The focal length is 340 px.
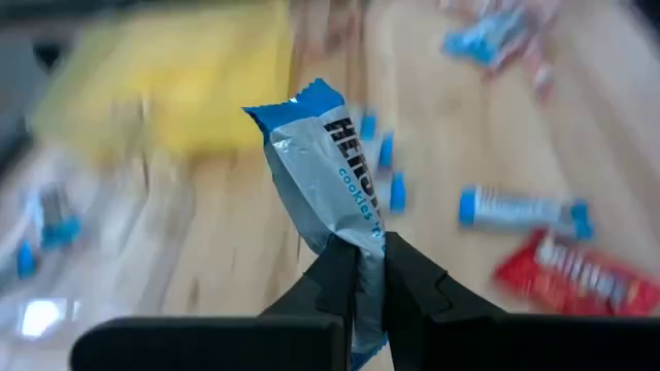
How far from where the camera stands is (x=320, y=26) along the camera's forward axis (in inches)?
18.55

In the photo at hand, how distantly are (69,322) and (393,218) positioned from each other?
0.924ft

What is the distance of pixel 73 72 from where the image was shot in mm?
386

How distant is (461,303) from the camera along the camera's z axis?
0.204 feet

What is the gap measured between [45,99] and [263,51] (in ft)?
0.818

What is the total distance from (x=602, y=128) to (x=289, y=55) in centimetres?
35.7

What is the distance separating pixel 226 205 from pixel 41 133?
0.194 metres

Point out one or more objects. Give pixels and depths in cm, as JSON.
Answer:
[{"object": "blue-and-white bar", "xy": [323, 171], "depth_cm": 9.6}]

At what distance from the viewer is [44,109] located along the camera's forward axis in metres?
0.344

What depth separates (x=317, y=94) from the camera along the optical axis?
0.347 ft

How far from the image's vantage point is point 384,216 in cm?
28.6

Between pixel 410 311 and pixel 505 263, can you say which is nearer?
pixel 410 311

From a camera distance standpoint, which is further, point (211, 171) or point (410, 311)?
point (211, 171)

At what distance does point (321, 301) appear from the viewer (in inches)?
2.49

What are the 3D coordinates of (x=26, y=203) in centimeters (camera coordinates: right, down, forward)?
(-30.5, 1.5, 32.8)

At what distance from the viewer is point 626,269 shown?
8.82 inches

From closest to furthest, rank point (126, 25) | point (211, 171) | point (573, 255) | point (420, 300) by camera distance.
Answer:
point (420, 300), point (573, 255), point (211, 171), point (126, 25)

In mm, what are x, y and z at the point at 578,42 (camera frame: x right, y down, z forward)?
(278, -166, 375)
